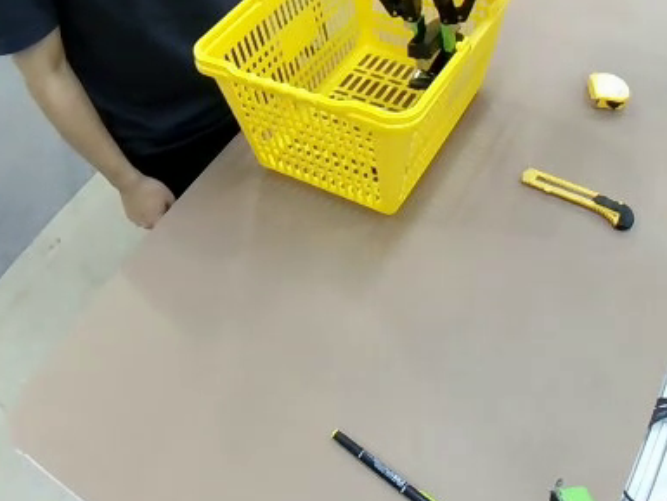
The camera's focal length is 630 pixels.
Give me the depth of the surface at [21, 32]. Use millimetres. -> approximately 694 millimetres
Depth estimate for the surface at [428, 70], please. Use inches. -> approximately 31.6 inches
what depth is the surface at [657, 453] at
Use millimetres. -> approximately 670 millimetres
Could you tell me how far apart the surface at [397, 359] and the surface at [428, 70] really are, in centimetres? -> approximately 39.8 centimetres
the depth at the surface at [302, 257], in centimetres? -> approximately 69.7 centimetres
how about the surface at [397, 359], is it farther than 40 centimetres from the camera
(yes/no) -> yes
